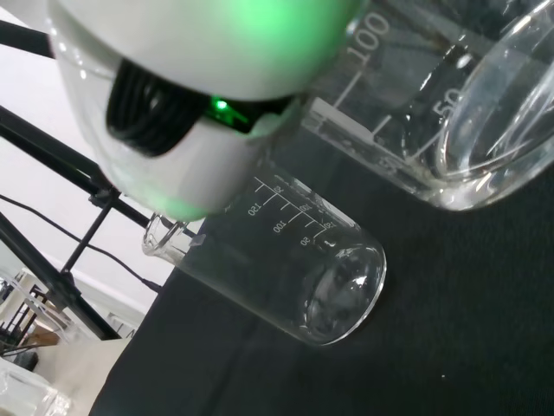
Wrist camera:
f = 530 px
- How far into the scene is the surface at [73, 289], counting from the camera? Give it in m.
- ~0.610 m
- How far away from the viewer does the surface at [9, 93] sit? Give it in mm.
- ~1305 mm
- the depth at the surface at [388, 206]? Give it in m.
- ~0.273 m
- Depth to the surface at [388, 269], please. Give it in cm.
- ~24.3 cm
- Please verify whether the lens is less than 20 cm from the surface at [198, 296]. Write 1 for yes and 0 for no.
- 0
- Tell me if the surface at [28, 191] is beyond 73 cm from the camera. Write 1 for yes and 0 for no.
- 1
